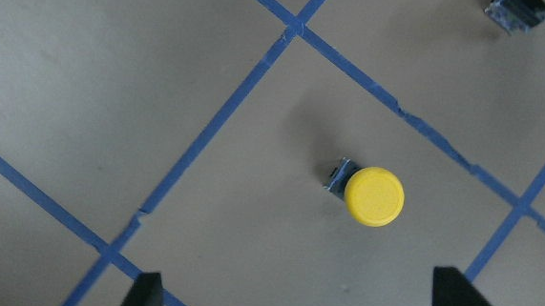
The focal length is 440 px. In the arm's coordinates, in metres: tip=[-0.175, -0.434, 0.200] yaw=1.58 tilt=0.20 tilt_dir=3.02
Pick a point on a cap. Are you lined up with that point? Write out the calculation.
Cap: pixel (372, 191)
Going straight down, the gripper lands at: (271, 212)
Offset right in the picture: about 0.063 m
Offset up in the picture: about 0.021 m
Picture right, in the arm's axes = (cos(yaw), sin(yaw)) = (cos(1.58), sin(1.58)) = (-0.009, 1.000)
Picture up, in the arm's axes = (-sin(yaw), cos(yaw)) = (-1.000, -0.009)
Move = offset right * picture right + offset up * picture up = 0.063 * (-0.009, 1.000) + 0.021 * (-1.000, -0.009) = (-0.022, 0.063) m
Target = tip + move = (-0.175, -0.434) + (-0.022, 0.063) = (-0.197, -0.371) m
Length of the move = sqrt((-0.022)^2 + 0.063^2) = 0.067 m
Lined up (within 0.02 m)? 0.067 >= 0.02, so no
